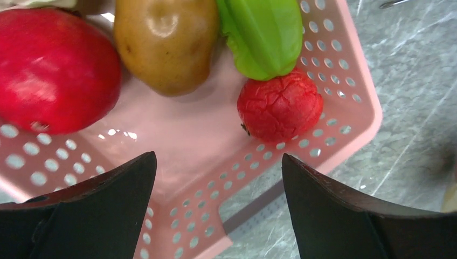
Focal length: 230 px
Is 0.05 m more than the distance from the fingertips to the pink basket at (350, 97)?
no

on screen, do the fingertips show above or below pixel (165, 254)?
In the image, the fingertips are above pixel (165, 254).

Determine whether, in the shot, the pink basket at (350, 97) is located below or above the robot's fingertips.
The pink basket at (350, 97) appears above the robot's fingertips in the shot.

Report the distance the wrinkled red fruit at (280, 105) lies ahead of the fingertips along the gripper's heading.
About 1.6 in along the axis.

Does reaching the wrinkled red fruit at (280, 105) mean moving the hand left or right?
My answer: right.

